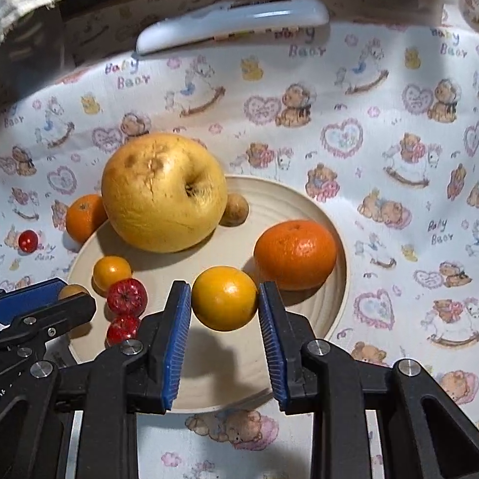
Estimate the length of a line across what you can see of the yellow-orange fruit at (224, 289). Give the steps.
Physical size ≈ 2.8 cm
Edges: (224, 265), (224, 331)
Apparent size = 331 - 265 = 66 px
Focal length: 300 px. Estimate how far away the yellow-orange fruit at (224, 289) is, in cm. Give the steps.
Distance = focal length · physical size / apparent size = 300 · 2.8 / 66 = 12.7 cm
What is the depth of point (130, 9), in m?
0.277
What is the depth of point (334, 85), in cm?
20.6
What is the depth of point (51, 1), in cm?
13.5
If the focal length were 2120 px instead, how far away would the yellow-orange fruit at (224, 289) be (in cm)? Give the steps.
Distance = focal length · physical size / apparent size = 2120 · 2.8 / 66 = 89.9 cm
